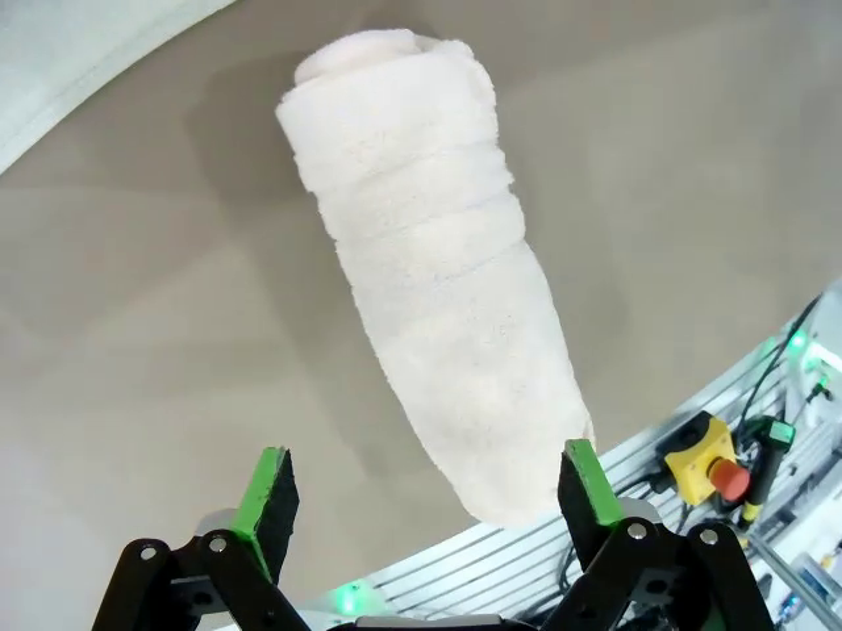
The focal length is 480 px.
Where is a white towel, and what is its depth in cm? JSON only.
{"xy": [387, 117], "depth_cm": 13.5}
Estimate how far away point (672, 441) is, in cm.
48.5
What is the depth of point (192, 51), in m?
0.165
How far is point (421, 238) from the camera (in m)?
0.151
